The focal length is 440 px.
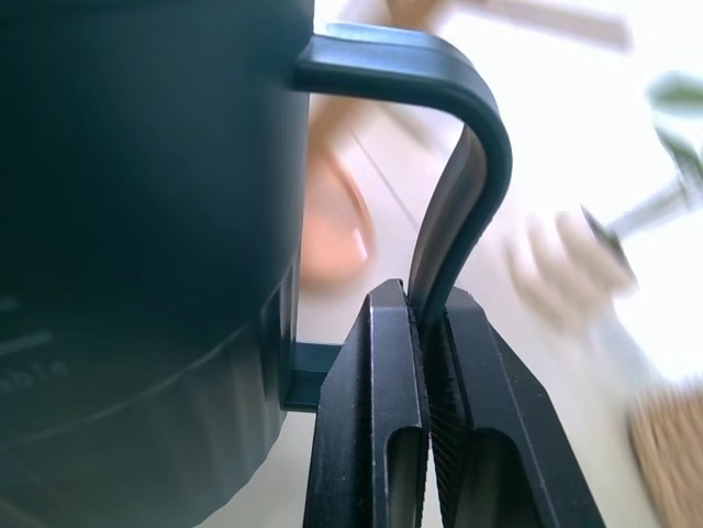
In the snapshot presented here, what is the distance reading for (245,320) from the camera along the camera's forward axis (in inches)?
2.81

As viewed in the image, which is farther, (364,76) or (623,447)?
(623,447)

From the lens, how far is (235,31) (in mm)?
53

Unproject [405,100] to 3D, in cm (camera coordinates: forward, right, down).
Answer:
(5.7, 0.8, -2.1)

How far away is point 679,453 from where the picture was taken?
0.988 ft

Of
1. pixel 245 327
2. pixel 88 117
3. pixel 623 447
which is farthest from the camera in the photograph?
pixel 623 447

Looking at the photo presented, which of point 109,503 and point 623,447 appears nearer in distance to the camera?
point 109,503

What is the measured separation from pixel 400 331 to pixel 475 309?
1.5 cm

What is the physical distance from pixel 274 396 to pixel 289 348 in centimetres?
1.1

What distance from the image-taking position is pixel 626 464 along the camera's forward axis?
320mm

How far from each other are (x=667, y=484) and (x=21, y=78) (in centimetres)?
39.9

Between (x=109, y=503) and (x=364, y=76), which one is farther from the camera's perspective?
(x=109, y=503)

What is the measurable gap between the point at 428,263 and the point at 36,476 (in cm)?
7.2

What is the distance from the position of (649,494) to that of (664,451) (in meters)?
0.03

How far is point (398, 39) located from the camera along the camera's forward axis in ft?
0.20

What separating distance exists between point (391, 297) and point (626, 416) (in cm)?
36.7

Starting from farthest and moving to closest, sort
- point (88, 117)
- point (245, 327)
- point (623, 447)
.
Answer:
point (623, 447)
point (245, 327)
point (88, 117)

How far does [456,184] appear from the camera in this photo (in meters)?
0.07

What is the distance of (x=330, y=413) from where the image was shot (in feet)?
0.20

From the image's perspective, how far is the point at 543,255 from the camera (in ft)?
1.28

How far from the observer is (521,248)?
395mm

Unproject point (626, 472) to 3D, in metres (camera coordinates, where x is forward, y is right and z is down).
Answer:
(0.316, 0.207, 0.154)

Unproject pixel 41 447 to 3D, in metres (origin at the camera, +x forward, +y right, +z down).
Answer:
(0.064, -0.046, 0.027)
